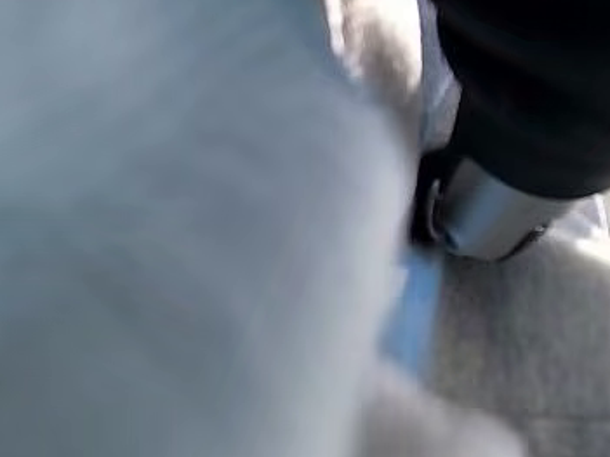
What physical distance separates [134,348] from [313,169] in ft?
0.109

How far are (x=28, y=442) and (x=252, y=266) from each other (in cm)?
3.0

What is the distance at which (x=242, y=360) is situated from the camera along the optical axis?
0.067 m

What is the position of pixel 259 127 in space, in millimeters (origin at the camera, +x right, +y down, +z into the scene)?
(-7, -15, 79)

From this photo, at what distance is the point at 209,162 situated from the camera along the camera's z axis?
0.248 ft

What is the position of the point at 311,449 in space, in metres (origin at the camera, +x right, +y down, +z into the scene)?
(0.001, 0.027, 0.069)

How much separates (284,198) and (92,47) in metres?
0.038

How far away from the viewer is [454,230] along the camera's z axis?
86 mm

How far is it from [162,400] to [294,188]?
0.104 ft

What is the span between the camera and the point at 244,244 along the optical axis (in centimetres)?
7.2

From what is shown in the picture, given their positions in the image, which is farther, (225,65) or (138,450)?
(225,65)

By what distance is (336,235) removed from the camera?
0.077m

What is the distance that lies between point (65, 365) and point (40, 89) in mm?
40

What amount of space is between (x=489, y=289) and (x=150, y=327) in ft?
0.169

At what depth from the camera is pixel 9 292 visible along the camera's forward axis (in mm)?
64

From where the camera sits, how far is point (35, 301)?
64 mm

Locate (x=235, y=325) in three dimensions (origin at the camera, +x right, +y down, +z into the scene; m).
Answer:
(-0.009, 0.012, 0.068)

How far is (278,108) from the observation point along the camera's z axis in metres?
0.081

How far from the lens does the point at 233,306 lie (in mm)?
69
